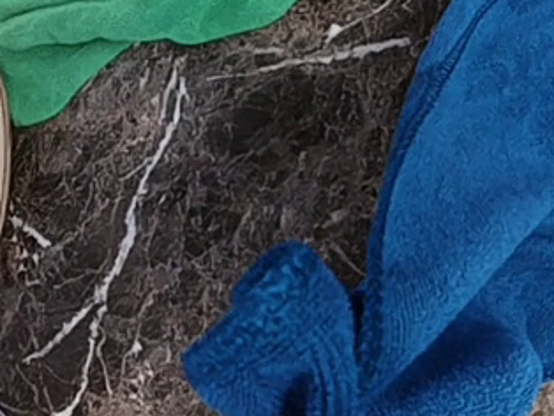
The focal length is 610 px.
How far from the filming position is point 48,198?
15.00 inches

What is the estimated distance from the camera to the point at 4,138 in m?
0.358

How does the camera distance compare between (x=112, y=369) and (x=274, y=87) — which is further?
(x=112, y=369)

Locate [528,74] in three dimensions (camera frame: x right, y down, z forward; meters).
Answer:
(0.117, -0.060, 0.260)

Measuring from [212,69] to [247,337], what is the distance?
265mm

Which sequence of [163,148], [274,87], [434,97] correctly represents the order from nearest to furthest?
[434,97] < [274,87] < [163,148]

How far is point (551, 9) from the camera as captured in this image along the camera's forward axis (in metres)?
0.255

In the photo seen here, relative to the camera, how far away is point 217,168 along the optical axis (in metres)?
0.339

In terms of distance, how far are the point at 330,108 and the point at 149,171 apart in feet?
0.379

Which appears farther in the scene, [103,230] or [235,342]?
[103,230]

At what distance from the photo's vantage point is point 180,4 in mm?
303

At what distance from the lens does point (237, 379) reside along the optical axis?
9.6 cm

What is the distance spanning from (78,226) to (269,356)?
307mm

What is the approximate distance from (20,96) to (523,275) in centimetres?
31.9

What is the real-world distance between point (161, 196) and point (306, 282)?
267 millimetres

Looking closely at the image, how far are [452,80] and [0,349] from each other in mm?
352

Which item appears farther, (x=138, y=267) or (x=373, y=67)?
(x=138, y=267)

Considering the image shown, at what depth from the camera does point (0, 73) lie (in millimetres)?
376

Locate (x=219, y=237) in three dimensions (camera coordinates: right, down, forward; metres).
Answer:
(-0.032, 0.016, 0.340)

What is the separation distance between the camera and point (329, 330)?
0.304 ft

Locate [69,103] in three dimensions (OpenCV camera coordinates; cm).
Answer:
(-13.5, -6.5, 37.3)

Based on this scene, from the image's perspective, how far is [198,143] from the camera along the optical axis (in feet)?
1.123

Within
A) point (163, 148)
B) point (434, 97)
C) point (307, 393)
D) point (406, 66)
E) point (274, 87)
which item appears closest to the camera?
point (307, 393)
